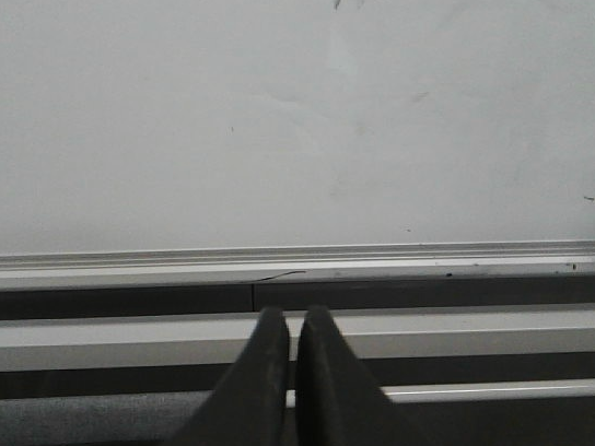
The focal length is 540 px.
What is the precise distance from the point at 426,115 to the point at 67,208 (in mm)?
166

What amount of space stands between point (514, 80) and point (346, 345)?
6.81 inches

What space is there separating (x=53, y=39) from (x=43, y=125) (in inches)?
1.46

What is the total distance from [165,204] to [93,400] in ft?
0.458

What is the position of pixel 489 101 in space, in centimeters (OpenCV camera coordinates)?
(8.2, -5.2, 22.9)

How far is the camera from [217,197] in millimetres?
249

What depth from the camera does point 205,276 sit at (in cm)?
26.9

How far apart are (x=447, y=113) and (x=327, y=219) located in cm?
7.3

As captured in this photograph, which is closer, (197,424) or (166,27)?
(197,424)

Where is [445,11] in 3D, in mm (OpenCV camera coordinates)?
(58, -82, 207)

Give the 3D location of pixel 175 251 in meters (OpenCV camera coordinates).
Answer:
(-0.059, 0.014, 0.264)

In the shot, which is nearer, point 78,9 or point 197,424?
point 197,424

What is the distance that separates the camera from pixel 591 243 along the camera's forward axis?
273 millimetres

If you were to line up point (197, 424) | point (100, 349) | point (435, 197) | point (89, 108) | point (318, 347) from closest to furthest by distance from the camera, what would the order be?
1. point (197, 424)
2. point (318, 347)
3. point (89, 108)
4. point (435, 197)
5. point (100, 349)

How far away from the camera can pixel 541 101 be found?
9.04 inches

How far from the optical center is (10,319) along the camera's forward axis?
0.284 metres

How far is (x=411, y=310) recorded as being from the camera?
0.303 m

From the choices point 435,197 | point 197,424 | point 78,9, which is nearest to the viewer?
point 197,424

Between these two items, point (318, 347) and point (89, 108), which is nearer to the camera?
point (318, 347)

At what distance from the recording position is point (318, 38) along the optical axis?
21.1 cm

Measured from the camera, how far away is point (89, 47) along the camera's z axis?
0.686 feet

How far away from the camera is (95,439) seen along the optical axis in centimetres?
32.8

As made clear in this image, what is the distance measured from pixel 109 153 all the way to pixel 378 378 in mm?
204
